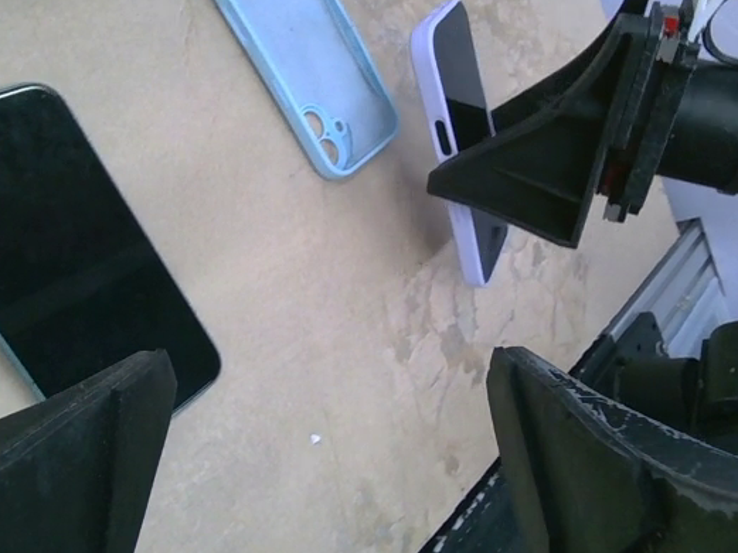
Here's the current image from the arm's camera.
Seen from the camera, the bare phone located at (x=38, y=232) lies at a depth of 23.3 centimeters.
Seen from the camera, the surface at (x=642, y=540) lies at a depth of 7.6 centimeters.
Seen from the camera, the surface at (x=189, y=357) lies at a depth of 26.6 centimeters.
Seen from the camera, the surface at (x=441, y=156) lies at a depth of 30.6 centimeters.
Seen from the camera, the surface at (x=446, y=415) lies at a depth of 38.4 centimeters.
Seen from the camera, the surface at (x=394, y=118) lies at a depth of 37.8 centimeters.
